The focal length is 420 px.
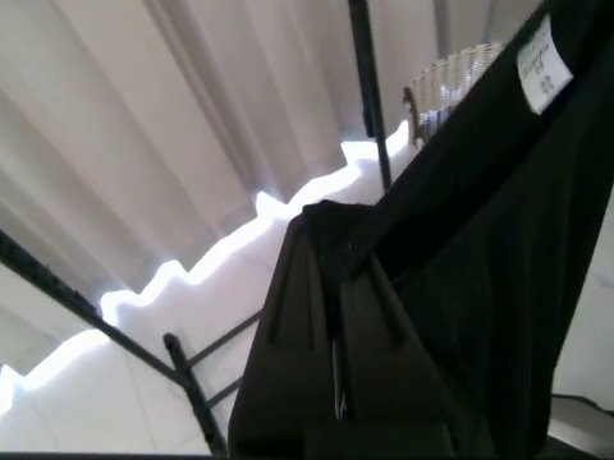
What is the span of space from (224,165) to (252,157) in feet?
0.317

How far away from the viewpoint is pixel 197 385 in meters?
1.115

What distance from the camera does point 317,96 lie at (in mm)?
1298

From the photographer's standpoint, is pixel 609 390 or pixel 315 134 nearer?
pixel 609 390

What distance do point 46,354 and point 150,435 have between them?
49.0 cm

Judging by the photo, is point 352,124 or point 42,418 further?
point 352,124

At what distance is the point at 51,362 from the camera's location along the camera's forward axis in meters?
1.251

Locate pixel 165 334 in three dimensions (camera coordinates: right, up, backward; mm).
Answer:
(-422, -312, -1223)

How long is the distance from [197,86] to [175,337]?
72.1 cm

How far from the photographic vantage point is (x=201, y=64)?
3.520 feet

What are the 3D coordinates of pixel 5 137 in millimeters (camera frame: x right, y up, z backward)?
(-705, 218, -934)

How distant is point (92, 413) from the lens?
3.704ft

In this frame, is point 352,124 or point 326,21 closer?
point 326,21

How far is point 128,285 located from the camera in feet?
4.485

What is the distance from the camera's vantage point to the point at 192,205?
1.306 meters

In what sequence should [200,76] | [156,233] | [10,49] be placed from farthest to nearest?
[156,233] → [200,76] → [10,49]

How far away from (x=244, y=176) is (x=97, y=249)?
1.663 feet

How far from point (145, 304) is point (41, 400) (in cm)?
39.5

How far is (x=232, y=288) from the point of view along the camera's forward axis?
51.23 inches

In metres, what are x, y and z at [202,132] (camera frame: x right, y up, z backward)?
(-0.297, 0.279, -1.177)

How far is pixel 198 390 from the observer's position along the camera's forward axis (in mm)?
1101

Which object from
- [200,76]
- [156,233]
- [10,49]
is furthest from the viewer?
[156,233]

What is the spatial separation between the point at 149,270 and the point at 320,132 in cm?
73.1
